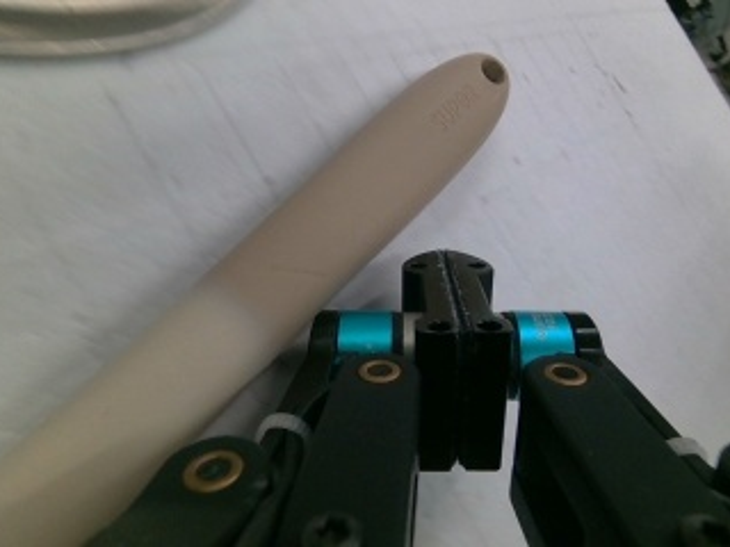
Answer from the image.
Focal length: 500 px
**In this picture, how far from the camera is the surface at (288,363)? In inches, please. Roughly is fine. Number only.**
3

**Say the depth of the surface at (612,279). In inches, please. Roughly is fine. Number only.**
6

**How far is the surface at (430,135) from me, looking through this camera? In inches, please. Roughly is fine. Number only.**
4

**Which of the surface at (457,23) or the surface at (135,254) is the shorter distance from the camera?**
surface at (135,254)

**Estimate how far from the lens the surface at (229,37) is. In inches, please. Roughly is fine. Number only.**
4

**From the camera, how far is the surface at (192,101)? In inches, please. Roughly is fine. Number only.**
4

